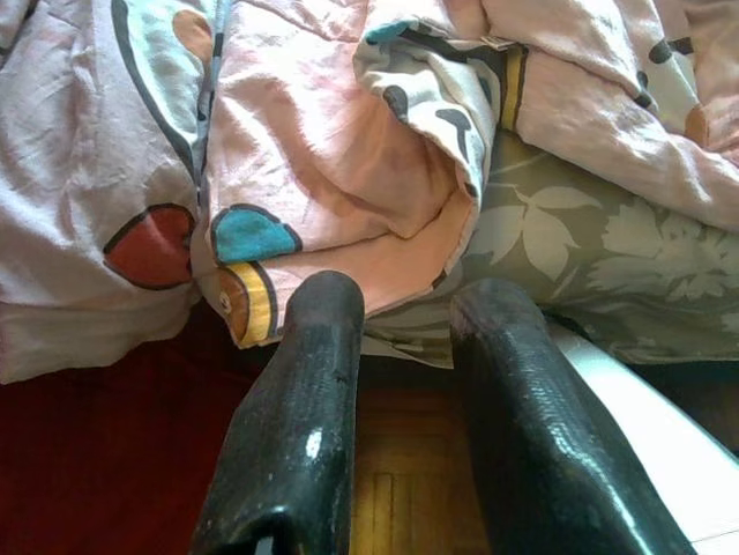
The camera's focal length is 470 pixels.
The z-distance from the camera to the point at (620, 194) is 10.7 in.
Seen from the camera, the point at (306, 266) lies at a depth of 10.5 in.
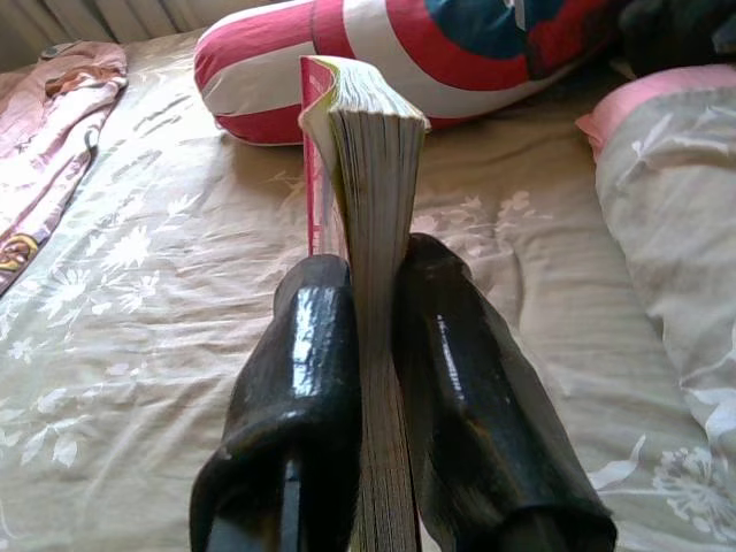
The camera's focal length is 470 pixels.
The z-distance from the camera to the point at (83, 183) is 33.6 in.
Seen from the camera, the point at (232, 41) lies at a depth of 26.5 in.
